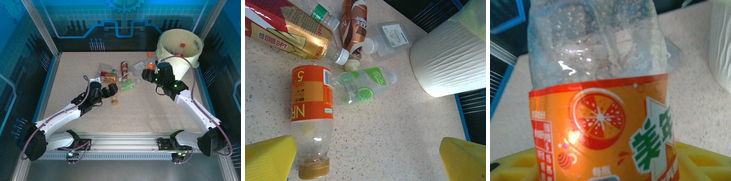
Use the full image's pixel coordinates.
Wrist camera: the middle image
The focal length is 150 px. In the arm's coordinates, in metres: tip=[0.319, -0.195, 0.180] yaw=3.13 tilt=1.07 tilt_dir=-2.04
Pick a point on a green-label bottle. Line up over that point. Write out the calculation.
Green-label bottle: pixel (361, 84)
Going straight down, the gripper lands at: (304, 149)
Offset right in the picture ≈ 0.072 m
Offset up in the picture ≈ 0.106 m
Picture right, in the arm's axes = (cos(yaw), sin(yaw)) = (cos(3.13), sin(3.13)) = (-1.000, 0.012)
Picture up, in the arm's axes = (-sin(yaw), cos(yaw)) = (-0.012, -1.000)
Move = offset right × picture right + offset up × picture up = 0.072 × (-1.000, 0.012) + 0.106 × (-0.012, -1.000) = (-0.073, -0.105) m
New position = tip + move = (0.319, -0.195) + (-0.073, -0.105) = (0.246, -0.300) m
Distance to move = √((-0.073)² + (-0.105)²) = 0.128 m
Lined up before the move (within 0.02 m)? 0.128 ≥ 0.02, so no
